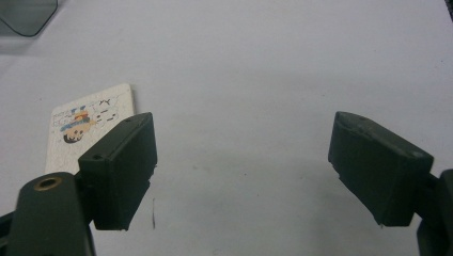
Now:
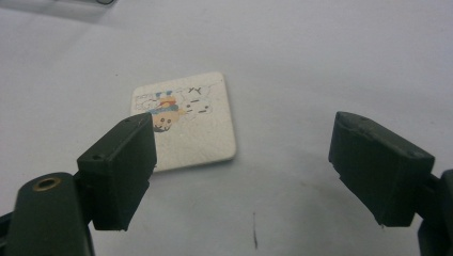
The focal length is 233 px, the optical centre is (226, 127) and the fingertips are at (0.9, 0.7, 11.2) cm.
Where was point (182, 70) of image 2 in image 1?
[97, 86]
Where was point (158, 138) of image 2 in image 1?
[72, 148]
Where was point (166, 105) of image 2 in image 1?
[79, 118]
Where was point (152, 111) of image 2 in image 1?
[68, 126]
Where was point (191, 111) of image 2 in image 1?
[101, 120]
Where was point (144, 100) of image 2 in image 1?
[61, 117]
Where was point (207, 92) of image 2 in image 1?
[115, 102]
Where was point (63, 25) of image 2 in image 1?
out of view
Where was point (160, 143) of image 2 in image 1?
[73, 152]
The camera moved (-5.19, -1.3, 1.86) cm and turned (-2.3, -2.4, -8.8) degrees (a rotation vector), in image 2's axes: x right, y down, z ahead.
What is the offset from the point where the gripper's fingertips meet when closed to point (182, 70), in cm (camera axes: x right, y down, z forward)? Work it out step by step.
Same point in image 1: (97, 86)
Lens distortion: small
Without the rotation = (97, 86) rotated by (2.3, 2.4, 8.8) degrees = (117, 59)
Disparity in x = 117 - 182 = -65 px
Pixels from centre = 117 - 226 = -109 px
Depth = (focal length · move right - pixels from centre · move ahead) / disparity = (233 · (-5.19) - (-109) · 1.86) / (-65) = (-1209.27 - (-202.74)) / (-65) = -1006.53 / (-65) = 15.5 cm
Right of the camera = (x - centre x) · depth / focal length = (182 - 226) · 15.5 / 233 = -2.9 cm
Down from the camera = (y - centre y) · depth / focal length = (70 - 127) · 15.5 / 233 = -3.8 cm
From the fingertips = (right, down, depth) - fingertips = (-2.9, -3.8, 15.5) - (0.9, 0.7, 11.2) = (-3.8, -4.5, 4.3) cm
Would closing now pinch that exact spot? no
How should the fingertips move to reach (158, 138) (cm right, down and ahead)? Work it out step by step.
Same point in image 1: (72, 148)
Lens distortion: small
Without the rotation = (72, 148) rotated by (2.3, 2.4, 8.8) degrees = (85, 116)
Disparity in x = 85 - 158 = -73 px
Pixels from centre = 85 - 226 = -141 px
Depth = (focal length · move right - pixels from centre · move ahead) / disparity = (233 · (-5.19) - (-141) · 1.86) / (-73) = (-1209.27 - (-262.26)) / (-73) = -947.01 / (-73) = 13.0 cm
Right of the camera = (x - centre x) · depth / focal length = (158 - 226) · 13.0 / 233 = -3.8 cm
Down from the camera = (y - centre y) · depth / focal length = (138 - 127) · 13.0 / 233 = 0.6 cm
From the fingertips = (right, down, depth) - fingertips = (-3.8, 0.6, 13.0) - (0.9, 0.7, 11.2) = (-4.7, -0.1, 1.8) cm
Would closing now pinch that exact spot? no
